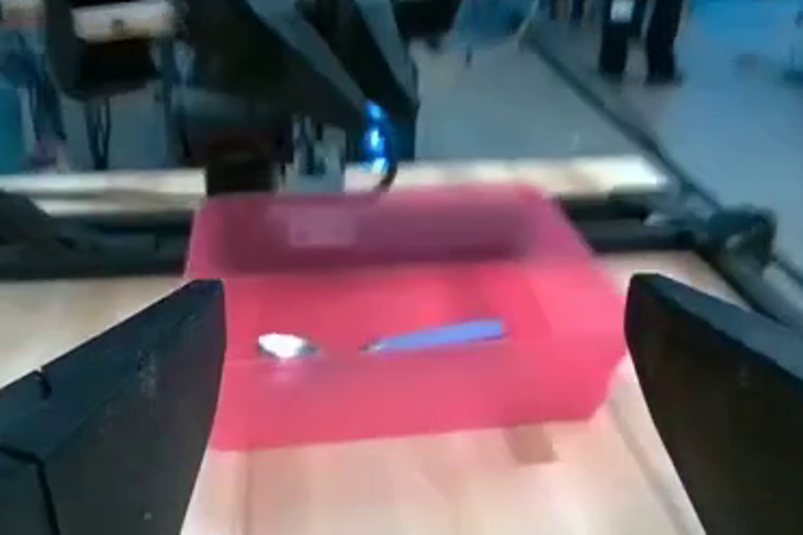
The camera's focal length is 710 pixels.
> In 3D, how far are the fingertips from the pink tray at x=391, y=331? Give it in cm.
38
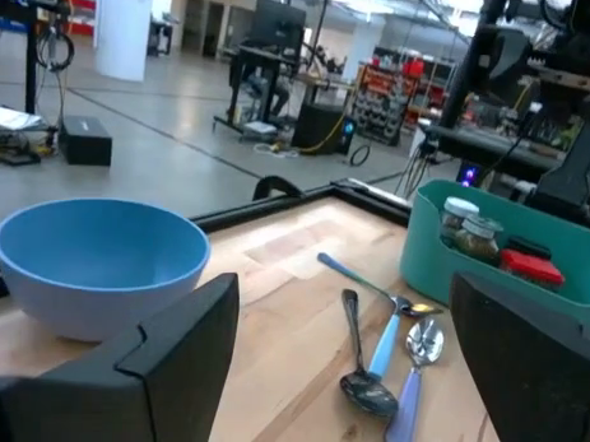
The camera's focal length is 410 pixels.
> In 3D, how far are the fingertips from the small jar at x=469, y=231? Give it in cm.
42
